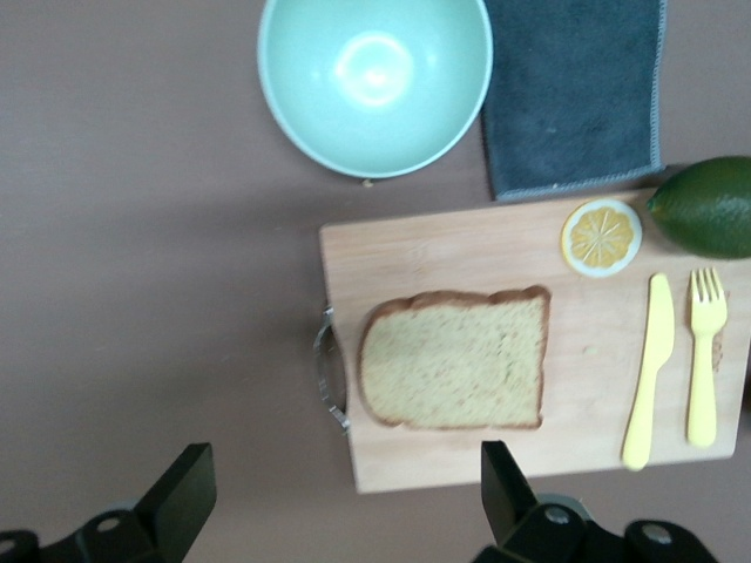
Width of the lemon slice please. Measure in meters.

roughly 0.058 m

